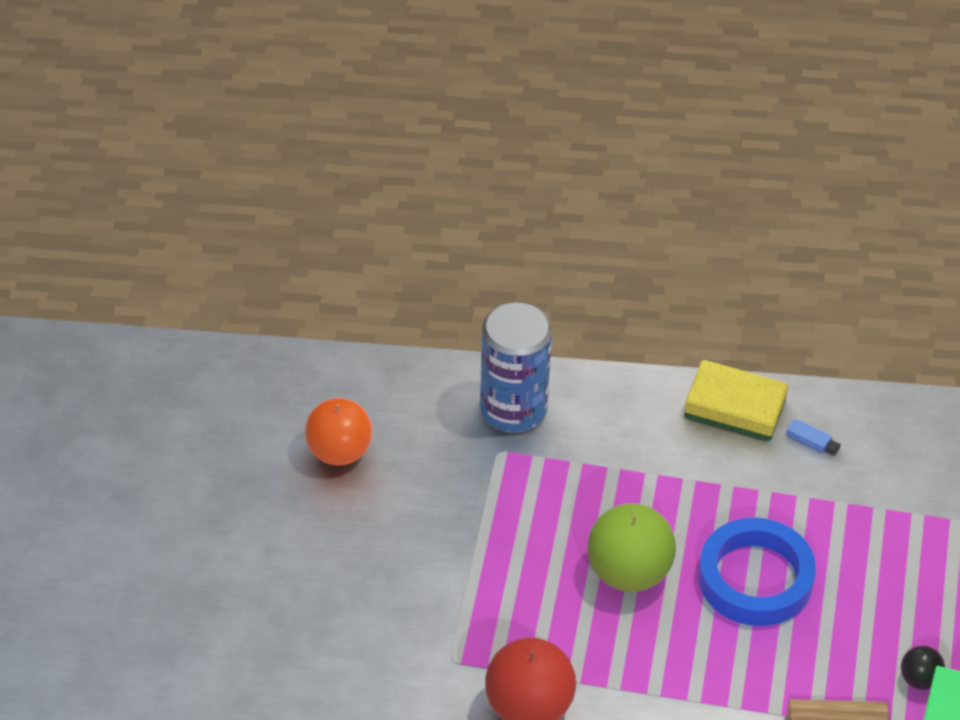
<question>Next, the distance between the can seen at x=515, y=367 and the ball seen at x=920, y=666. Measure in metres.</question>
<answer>Straight line: 0.47 meters.</answer>
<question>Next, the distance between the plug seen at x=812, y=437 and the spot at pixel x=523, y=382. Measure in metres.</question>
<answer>Straight line: 0.29 meters.</answer>
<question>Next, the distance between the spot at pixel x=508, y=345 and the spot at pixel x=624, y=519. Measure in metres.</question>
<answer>Straight line: 0.20 meters.</answer>
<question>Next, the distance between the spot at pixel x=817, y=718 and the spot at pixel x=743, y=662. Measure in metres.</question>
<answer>Straight line: 0.10 meters.</answer>
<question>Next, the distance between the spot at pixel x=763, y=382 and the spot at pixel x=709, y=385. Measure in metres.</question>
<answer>Straight line: 0.05 meters.</answer>
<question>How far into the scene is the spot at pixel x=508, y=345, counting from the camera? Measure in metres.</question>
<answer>Somewhere near 2.65 meters.</answer>
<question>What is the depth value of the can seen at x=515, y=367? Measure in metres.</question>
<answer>About 2.66 meters.</answer>
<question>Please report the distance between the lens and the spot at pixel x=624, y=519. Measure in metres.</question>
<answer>Around 2.58 meters.</answer>
